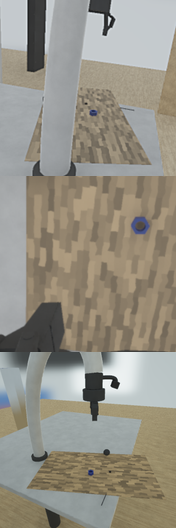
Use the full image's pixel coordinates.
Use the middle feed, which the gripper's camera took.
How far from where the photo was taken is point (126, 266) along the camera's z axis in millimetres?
411

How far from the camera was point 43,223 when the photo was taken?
0.40 m

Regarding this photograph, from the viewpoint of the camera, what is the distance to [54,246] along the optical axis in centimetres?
41.6

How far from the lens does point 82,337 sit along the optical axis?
48.0cm

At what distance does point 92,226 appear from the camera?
39.3 centimetres

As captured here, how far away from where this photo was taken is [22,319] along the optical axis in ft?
1.59
